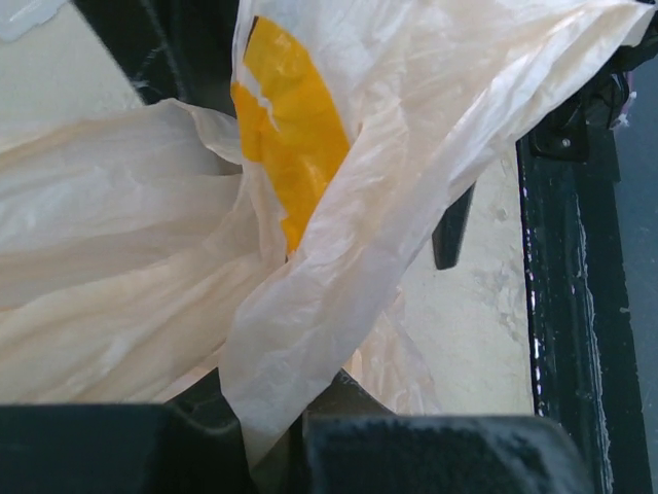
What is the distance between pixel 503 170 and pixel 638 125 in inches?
8.19

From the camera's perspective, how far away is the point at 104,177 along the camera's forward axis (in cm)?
29.7

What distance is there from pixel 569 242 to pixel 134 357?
0.420 m

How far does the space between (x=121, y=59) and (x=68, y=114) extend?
29.6 centimetres

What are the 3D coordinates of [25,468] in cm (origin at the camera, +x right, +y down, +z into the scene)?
(-2.1, 1.5, 3.0)

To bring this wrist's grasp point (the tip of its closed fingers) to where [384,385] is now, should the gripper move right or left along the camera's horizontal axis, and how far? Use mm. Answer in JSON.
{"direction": "right", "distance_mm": 57}

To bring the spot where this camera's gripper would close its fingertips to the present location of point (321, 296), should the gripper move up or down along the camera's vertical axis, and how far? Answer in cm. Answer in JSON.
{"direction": "up", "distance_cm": 1.8}

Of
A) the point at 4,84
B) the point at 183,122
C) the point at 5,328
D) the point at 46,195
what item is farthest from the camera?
the point at 4,84

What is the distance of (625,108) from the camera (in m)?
0.534

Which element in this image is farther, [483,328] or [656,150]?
[656,150]

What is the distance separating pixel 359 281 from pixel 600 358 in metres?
0.452

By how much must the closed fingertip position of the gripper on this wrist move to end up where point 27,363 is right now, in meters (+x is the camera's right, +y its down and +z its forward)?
(-0.173, 0.046, 0.115)

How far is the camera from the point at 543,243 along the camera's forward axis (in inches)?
17.76

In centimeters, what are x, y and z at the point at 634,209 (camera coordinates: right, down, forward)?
(33.6, -4.1, 49.3)

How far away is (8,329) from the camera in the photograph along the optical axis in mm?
258

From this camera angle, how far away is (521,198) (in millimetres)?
463

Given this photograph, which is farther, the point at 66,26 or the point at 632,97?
the point at 632,97

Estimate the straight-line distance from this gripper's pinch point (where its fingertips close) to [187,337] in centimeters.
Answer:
17.3

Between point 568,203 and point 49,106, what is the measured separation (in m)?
0.502

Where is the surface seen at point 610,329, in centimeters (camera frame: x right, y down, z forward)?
(27.6, 8.1, 44.0)

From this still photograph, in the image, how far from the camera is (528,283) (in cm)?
43.6

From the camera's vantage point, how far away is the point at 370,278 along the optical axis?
0.226 ft

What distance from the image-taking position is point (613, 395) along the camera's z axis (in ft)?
1.376

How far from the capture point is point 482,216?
444 millimetres

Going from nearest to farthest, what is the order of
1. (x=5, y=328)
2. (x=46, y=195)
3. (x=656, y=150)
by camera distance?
(x=5, y=328) → (x=46, y=195) → (x=656, y=150)

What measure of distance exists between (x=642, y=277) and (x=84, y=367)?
0.522 m
